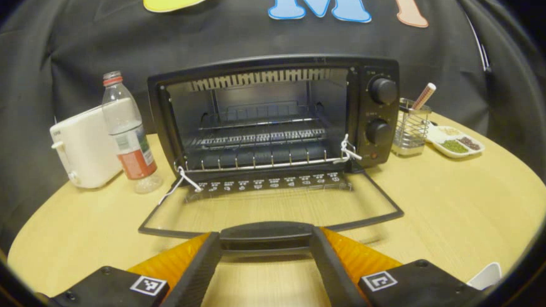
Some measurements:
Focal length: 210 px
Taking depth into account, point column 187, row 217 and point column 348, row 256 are 0.221 m apart.
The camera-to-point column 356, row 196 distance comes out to 0.259 m.
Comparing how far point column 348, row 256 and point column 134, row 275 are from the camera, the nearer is point column 134, row 275.
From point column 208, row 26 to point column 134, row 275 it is 0.653 m.
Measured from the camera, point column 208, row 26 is 0.465 m away.
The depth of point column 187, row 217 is 0.247 m.
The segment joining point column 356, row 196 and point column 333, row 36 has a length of 0.555 m.
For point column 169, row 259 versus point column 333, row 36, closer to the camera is point column 169, row 259.
